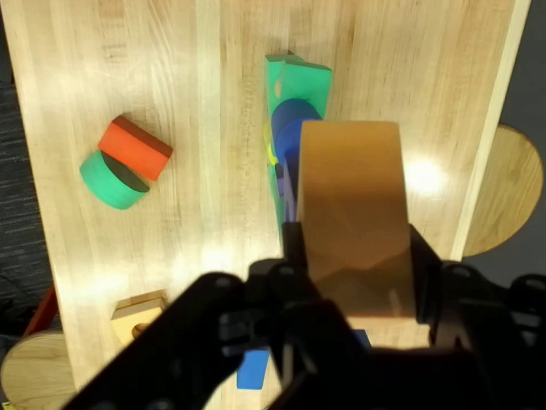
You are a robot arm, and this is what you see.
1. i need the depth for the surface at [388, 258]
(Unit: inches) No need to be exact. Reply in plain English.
From the viewpoint of this photo, the surface at [388, 258] is 6 inches away.
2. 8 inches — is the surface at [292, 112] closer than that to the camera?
nope
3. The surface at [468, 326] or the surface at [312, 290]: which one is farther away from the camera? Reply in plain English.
Out of the surface at [468, 326] and the surface at [312, 290], the one further from the camera is the surface at [312, 290].
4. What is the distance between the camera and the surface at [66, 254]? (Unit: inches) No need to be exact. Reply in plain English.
The estimated depth of the surface at [66, 254] from the camera is 23 inches.
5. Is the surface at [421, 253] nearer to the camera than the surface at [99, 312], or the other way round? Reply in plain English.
Of the two, the surface at [99, 312] and the surface at [421, 253], the one nearest the camera is the surface at [421, 253].
